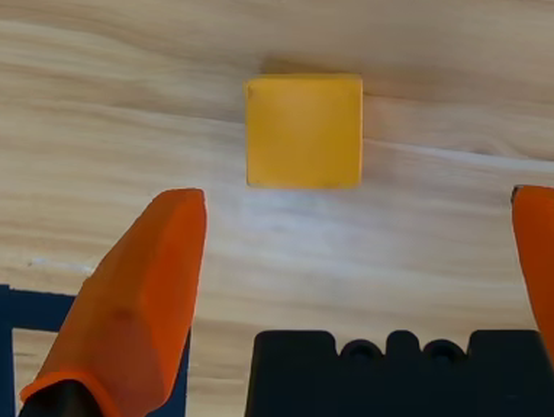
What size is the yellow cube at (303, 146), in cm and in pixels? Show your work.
Real span ~ 3.9 cm
Endpoints: (303, 74), (303, 188)
Span in pixels = 188 - 74 = 114 px
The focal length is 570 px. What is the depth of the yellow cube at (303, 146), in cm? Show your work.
Depth = focal length * real span / span in pixels = 570 * 3.9 / 114 = 19.5 cm
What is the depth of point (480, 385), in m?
0.07
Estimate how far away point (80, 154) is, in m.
0.24
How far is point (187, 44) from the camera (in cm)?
22.7
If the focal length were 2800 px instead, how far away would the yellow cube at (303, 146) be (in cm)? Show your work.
Depth = focal length * real span / span in pixels = 2800 * 3.9 / 114 = 95.8 cm
